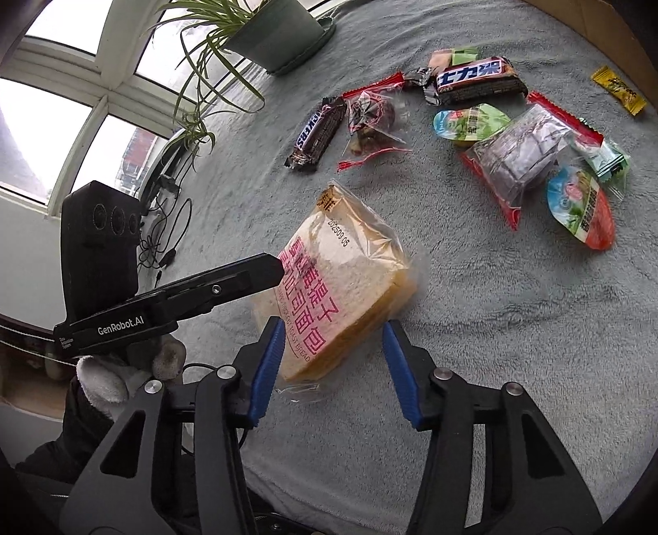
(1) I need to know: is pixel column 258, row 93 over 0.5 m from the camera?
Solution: no
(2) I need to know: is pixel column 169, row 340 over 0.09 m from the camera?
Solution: yes
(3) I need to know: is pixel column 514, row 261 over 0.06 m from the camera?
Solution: yes
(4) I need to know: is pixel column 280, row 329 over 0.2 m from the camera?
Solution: no
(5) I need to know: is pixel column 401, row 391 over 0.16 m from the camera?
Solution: no
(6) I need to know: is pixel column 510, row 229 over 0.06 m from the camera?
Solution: yes
